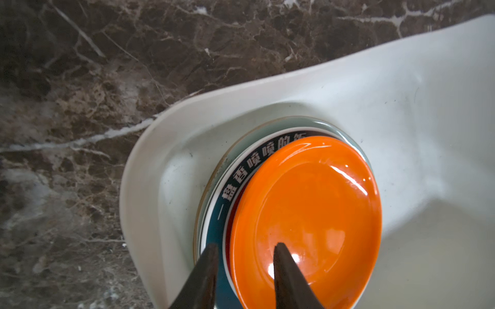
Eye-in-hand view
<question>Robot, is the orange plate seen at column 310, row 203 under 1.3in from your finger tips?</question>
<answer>no</answer>
